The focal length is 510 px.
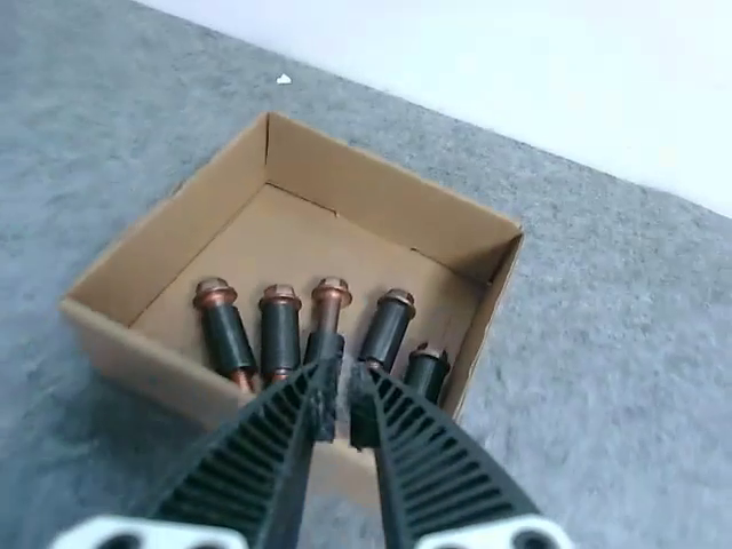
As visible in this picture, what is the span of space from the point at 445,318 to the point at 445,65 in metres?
0.202

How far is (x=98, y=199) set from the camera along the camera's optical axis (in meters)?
0.286

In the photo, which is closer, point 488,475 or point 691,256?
point 488,475

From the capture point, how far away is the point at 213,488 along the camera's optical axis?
0.279 feet

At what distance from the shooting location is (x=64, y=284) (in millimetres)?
251

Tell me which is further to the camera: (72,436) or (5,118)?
(5,118)

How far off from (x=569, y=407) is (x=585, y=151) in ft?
0.707

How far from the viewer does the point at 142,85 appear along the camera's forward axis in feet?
1.156

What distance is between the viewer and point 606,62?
34.5 centimetres

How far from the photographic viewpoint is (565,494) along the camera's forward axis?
237mm

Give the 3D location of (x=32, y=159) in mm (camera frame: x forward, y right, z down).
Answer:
(293, -197, -66)

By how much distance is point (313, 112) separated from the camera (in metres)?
0.372

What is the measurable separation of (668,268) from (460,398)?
220 mm

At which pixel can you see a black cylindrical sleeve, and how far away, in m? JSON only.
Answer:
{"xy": [278, 339], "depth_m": 0.237}

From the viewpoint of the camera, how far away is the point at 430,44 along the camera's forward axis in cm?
37.0

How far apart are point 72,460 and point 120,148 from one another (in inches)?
7.41

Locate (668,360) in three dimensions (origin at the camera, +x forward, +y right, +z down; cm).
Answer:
(29.7, 16.5, 4.9)

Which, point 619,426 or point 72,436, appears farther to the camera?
point 619,426
